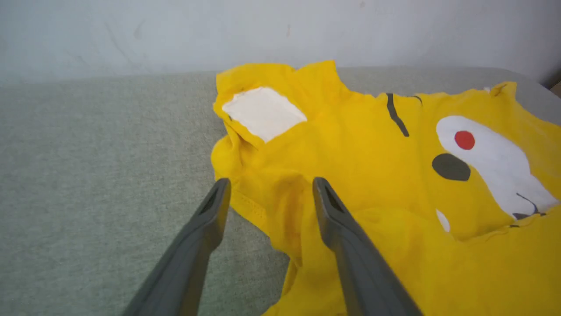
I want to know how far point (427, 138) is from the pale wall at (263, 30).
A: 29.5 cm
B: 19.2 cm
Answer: A: 29.5 cm
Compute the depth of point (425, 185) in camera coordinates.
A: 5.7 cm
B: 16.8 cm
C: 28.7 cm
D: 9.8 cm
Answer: B: 16.8 cm
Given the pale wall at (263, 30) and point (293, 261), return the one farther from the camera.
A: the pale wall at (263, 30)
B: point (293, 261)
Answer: A: the pale wall at (263, 30)
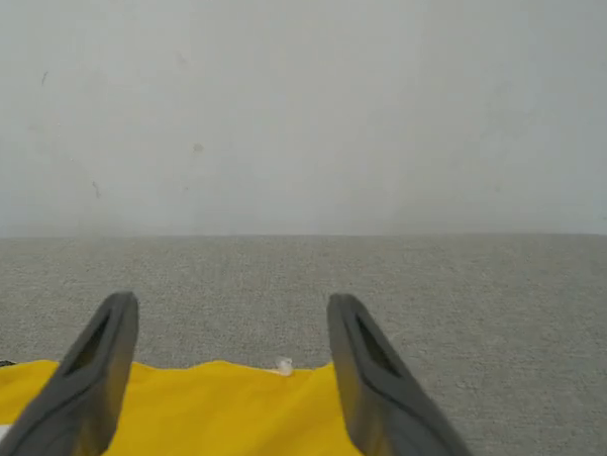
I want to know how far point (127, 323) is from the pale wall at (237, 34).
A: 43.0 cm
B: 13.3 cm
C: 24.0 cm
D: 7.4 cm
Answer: A: 43.0 cm
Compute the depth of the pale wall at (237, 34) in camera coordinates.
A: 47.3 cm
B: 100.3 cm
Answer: A: 47.3 cm
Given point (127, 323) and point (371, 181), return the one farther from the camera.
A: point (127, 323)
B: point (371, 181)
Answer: B: point (371, 181)
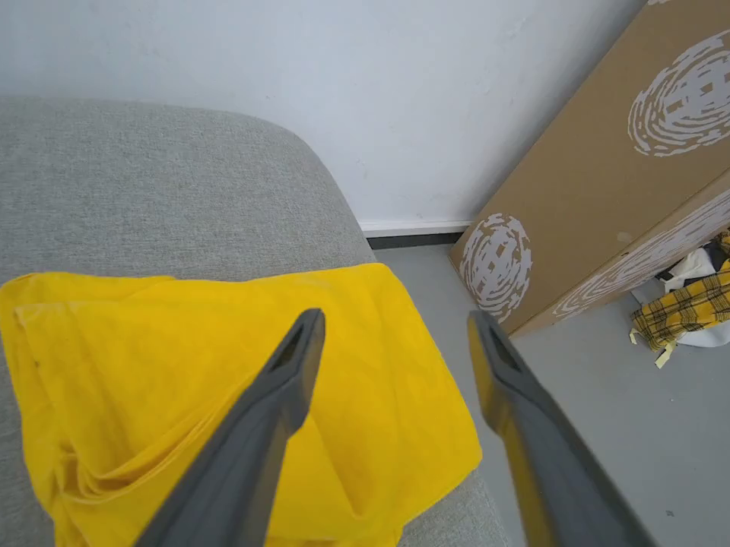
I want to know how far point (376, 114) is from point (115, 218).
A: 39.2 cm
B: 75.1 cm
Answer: A: 39.2 cm
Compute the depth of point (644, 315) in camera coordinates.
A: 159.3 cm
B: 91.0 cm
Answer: B: 91.0 cm
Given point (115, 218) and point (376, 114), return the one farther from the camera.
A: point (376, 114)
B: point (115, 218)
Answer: A: point (376, 114)
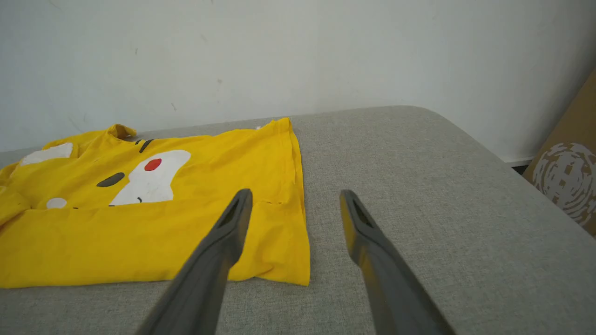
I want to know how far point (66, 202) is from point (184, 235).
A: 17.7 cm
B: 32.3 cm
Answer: A: 17.7 cm
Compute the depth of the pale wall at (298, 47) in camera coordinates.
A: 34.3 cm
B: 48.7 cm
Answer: B: 48.7 cm
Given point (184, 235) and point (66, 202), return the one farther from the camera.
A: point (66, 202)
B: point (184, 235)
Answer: A: point (66, 202)
